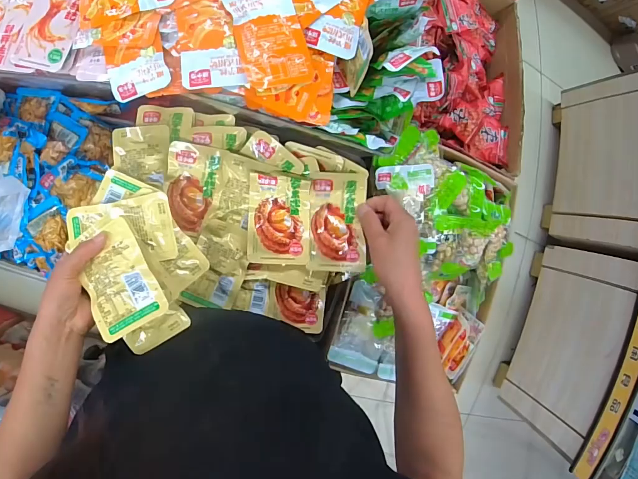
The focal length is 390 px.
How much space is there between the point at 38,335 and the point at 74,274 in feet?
0.242

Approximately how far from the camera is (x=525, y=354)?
145.5cm

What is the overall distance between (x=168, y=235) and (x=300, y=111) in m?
0.190

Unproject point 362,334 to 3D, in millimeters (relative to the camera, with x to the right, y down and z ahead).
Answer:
(65, 129, 532)

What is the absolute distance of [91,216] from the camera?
1.166ft

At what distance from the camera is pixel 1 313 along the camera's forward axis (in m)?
1.061

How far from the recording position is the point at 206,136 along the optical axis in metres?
0.432

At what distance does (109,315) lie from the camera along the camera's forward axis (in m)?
0.323

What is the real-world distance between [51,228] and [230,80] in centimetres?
30.4

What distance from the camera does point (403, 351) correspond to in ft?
1.315

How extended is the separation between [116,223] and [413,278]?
0.316 meters

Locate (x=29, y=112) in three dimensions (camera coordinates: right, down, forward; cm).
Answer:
(-37.0, -18.8, 39.1)

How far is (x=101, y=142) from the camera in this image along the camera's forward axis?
43.4 cm

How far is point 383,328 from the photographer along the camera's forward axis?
0.530 m

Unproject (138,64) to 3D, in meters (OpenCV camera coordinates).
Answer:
(-0.172, -0.188, 0.340)

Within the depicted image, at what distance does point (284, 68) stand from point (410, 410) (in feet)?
1.215

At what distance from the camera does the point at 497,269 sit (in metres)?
0.546

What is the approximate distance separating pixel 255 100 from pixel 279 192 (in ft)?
0.386
